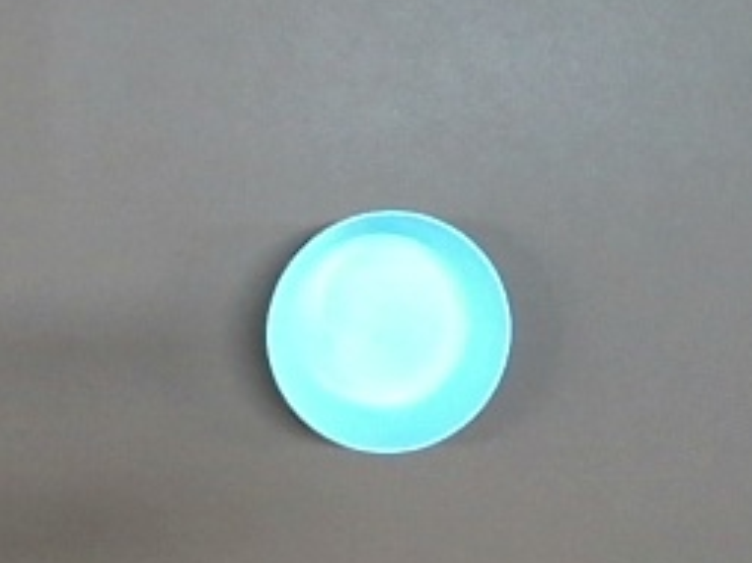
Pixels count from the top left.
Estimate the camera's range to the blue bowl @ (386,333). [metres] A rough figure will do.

roughly 0.60 metres

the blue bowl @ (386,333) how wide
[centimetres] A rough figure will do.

roughly 13 centimetres

